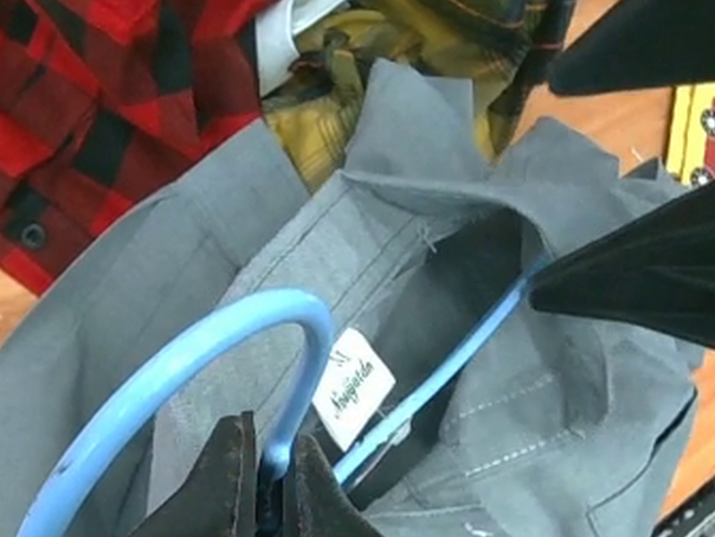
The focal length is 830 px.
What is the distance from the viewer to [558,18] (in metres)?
0.464

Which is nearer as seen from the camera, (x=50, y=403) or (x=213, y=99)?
(x=50, y=403)

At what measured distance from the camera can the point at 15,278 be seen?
0.407 metres

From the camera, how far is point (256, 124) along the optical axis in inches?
16.54

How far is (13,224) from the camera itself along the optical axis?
0.408 metres

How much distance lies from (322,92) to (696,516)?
31.1cm

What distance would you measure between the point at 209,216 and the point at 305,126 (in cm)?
7.6

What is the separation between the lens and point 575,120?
1.814 feet

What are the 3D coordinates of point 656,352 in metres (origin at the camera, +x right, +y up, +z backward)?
(0.125, -0.036, -0.360)

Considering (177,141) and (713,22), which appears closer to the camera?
(713,22)

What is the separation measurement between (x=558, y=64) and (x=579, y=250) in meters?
0.090

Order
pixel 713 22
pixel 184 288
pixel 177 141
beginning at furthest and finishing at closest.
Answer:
pixel 184 288, pixel 177 141, pixel 713 22

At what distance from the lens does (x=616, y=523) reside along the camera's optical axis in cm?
31.1

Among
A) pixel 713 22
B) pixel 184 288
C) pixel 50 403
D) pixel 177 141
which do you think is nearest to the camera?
pixel 713 22

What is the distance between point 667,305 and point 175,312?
0.233 metres

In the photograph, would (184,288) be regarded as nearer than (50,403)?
No

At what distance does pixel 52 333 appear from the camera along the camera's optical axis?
0.356 metres

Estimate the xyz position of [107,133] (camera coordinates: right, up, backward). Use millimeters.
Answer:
(-129, 69, -424)

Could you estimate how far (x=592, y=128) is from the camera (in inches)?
21.85

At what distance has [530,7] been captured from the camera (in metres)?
0.468

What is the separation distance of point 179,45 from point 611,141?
0.314 m

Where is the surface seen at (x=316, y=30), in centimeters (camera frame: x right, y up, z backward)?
(-2.2, 12.2, -44.0)

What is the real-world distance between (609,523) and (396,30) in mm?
287
